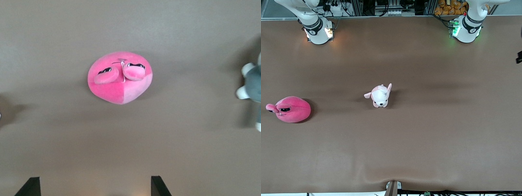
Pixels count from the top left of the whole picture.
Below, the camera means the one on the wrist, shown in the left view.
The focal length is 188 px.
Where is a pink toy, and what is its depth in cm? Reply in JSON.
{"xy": [120, 77], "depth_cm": 46.3}
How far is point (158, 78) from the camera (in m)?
0.613
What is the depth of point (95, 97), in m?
0.655
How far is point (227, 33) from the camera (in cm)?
55.2
